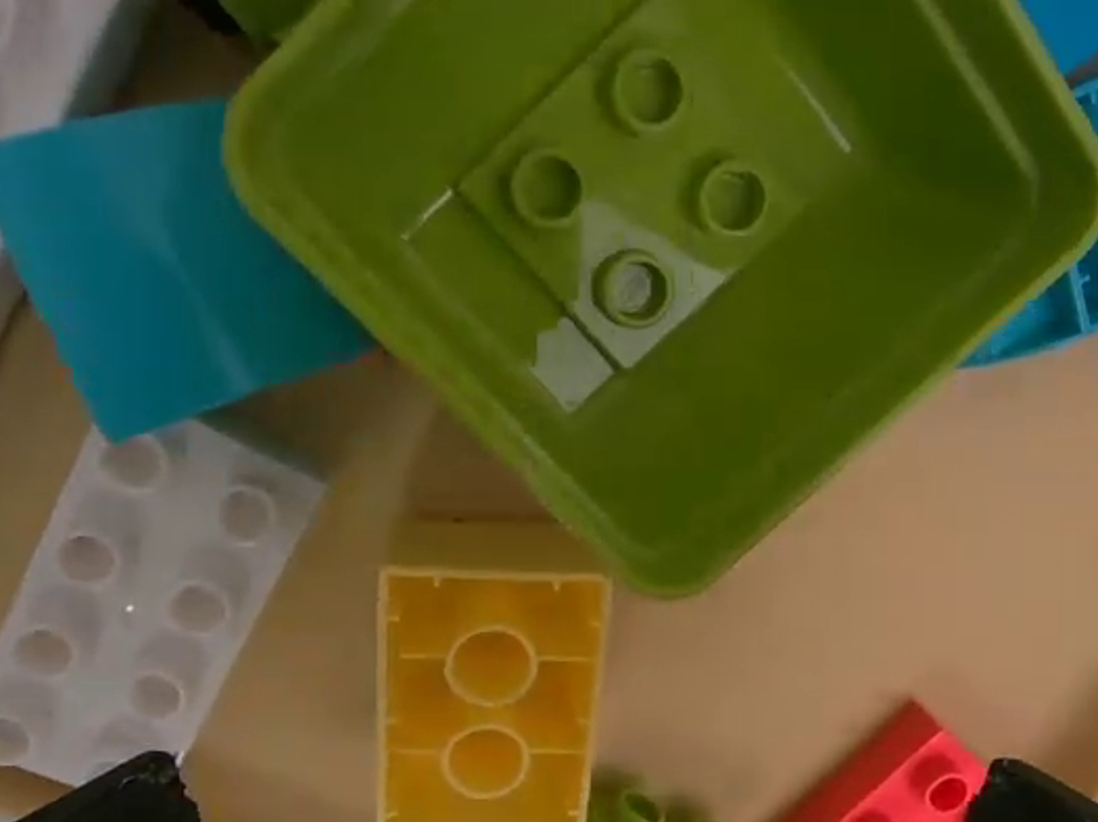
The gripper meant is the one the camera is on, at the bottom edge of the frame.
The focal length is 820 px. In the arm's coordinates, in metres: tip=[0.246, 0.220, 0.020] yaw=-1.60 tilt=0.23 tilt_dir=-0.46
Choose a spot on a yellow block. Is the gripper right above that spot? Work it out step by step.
Yellow block: at (489, 712)
Where the gripper would land: (561, 693)
Error right in the picture ~ -0.011 m
Error up in the picture ~ -0.002 m
Picture right, in the arm's axes = (cos(yaw), sin(yaw)) = (cos(-1.60), sin(-1.60)) = (-0.029, -1.000)
Picture up, in the arm's axes = (-sin(yaw), cos(yaw)) = (1.000, -0.029)
Move = error right * picture right + error up * picture up = -0.011 * (-0.029, -1.000) + (-0.002) * (1.000, -0.029) = (-0.002, 0.011) m
Goal = tip + move = (0.246, 0.220) + (-0.002, 0.011) = (0.244, 0.231) m
Length of the move = sqrt((-0.002)**2 + 0.011**2) = 0.011 m
Lined up (within 0.02 m)? 0.011 < 0.02, so yes
